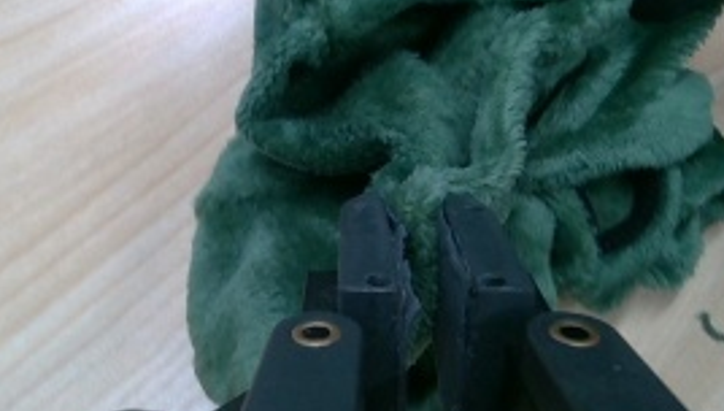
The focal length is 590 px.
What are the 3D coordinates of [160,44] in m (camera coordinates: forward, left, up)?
(0.228, 0.079, 0.063)

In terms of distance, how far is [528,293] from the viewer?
7.5cm

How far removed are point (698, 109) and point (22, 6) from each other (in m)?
0.247

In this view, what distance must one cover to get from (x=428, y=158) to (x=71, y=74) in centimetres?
16.8

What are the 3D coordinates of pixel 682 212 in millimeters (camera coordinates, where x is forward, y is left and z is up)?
(190, -103, -2)

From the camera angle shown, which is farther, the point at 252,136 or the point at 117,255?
the point at 117,255

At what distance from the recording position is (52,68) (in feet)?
0.716

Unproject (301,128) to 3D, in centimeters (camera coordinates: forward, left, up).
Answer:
(12.5, 1.3, 1.6)

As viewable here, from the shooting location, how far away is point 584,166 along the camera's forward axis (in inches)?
6.04

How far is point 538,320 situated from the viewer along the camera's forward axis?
0.241 feet

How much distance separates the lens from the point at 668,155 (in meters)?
0.159

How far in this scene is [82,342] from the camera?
17.0cm

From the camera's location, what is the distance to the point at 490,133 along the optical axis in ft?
0.359

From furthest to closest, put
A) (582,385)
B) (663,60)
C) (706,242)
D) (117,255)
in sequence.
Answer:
(706,242)
(117,255)
(663,60)
(582,385)

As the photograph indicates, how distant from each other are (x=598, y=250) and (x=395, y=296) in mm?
115

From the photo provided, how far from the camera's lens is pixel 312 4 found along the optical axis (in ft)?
0.411

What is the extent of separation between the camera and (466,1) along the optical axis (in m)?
0.133

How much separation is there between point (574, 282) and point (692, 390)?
0.055 metres

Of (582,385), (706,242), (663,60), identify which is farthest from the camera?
(706,242)

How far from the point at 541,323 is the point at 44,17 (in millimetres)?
235

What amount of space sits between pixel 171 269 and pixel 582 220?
0.405ft

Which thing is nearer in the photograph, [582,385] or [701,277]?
[582,385]

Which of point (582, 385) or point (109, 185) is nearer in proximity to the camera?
point (582, 385)
